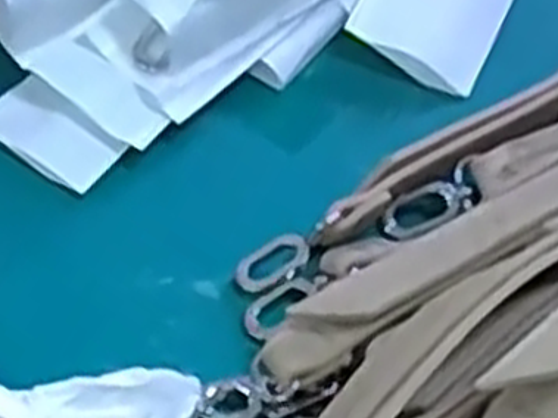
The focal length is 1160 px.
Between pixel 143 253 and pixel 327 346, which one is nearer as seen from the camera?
pixel 327 346

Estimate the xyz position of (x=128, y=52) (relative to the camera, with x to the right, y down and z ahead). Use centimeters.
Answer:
(-6.1, -6.3, 47.1)

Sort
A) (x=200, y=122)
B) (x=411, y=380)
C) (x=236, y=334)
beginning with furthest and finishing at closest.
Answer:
(x=200, y=122), (x=236, y=334), (x=411, y=380)

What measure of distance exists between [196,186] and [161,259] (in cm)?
3.5

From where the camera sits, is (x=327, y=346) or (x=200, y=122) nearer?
(x=327, y=346)

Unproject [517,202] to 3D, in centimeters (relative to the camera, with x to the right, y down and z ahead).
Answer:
(7.9, -0.2, 40.8)

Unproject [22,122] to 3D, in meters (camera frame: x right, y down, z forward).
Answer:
(-0.103, -0.035, 0.465)

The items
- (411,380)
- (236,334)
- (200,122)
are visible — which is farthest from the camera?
(200,122)

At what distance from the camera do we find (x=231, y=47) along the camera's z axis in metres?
0.478

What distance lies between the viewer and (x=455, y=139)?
452mm

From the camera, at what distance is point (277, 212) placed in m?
0.455

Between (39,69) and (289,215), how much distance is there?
0.118 meters

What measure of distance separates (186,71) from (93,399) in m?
0.142

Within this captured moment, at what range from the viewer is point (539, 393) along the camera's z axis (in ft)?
1.177

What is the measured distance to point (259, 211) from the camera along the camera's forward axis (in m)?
0.454

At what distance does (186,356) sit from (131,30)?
0.458ft

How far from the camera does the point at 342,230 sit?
43.7 cm

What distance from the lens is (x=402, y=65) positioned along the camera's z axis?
19.82 inches

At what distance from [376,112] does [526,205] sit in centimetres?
10.8

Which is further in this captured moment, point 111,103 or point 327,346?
point 111,103

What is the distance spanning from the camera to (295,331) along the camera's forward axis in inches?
15.93

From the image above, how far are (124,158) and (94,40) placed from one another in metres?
0.051

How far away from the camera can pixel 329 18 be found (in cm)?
50.9
